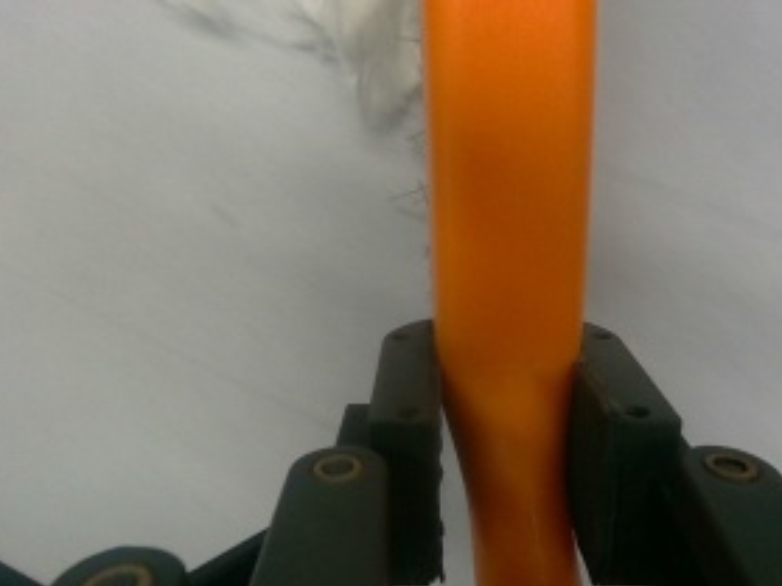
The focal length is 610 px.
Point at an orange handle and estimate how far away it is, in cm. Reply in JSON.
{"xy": [511, 49], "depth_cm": 8.0}
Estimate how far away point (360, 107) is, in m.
0.150
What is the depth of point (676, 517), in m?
0.070
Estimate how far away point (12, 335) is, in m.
0.193
